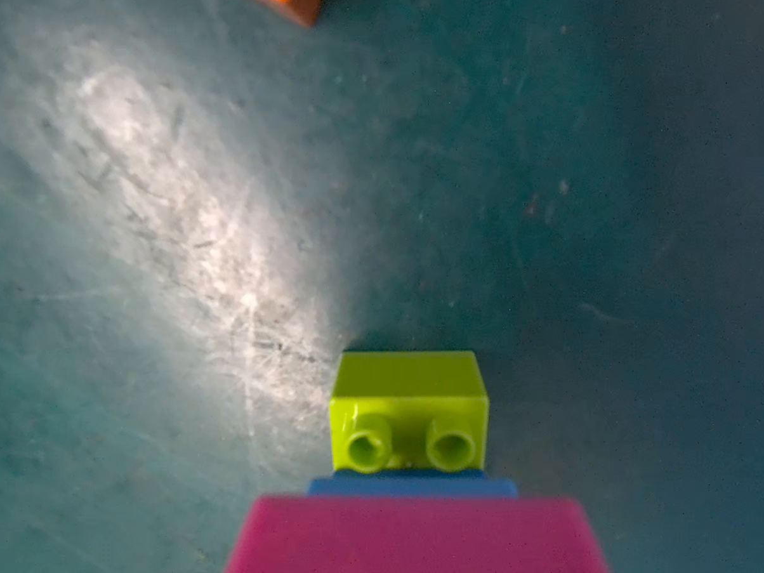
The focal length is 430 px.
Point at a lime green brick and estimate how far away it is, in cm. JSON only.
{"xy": [410, 400], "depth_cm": 8.4}
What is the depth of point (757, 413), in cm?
10.9
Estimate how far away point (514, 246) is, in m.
0.09
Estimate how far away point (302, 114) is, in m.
0.08
